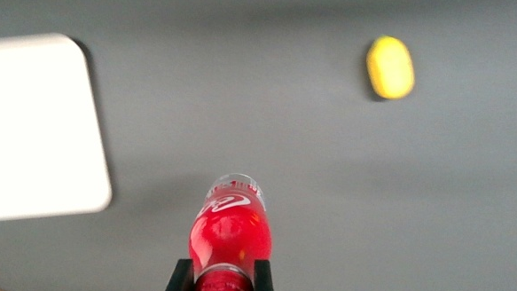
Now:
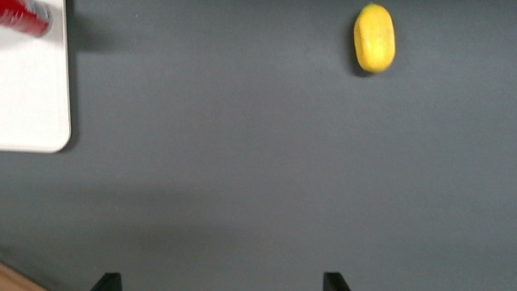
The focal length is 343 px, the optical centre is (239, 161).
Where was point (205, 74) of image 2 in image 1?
[231, 118]
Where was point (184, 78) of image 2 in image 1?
[212, 124]
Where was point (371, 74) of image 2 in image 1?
[390, 99]
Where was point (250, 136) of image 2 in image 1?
[280, 169]
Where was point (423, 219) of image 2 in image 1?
[447, 222]
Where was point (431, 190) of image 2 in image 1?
[453, 195]
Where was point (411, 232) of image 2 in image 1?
[437, 235]
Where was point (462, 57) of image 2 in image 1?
[472, 71]
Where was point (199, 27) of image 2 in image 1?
[219, 75]
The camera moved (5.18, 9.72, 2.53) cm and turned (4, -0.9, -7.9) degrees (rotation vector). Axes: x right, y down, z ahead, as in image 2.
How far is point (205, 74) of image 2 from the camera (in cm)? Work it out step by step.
Match in image 1: (231, 118)
Lens distortion: small
Corrected for the turn = (231, 118) rotated by (-4, 0.9, 7.9) degrees = (241, 142)
Parallax in y = 142 - 74 = 68 px
Pixels from centre = 142 - 161 = -19 px
Depth = (focal length × move down - pixels from centre × move ahead) / parallax = (343 × 9.72 - (-19) × 2.53) / 68 = (3333.96 - (-48.07)) / 68 = 3382.03 / 68 = 49.7 cm
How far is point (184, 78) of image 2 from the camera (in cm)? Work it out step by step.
Match in image 1: (212, 124)
Lens distortion: small
Corrected for the turn = (212, 124) rotated by (-4, 0.9, 7.9) degrees = (221, 145)
Parallax in y = 145 - 78 = 67 px
Pixels from centre = 145 - 161 = -16 px
Depth = (focal length × move down - pixels from centre × move ahead) / parallax = (343 × 9.72 - (-16) × 2.53) / 67 = (3333.96 - (-40.48)) / 67 = 3374.44 / 67 = 50.4 cm
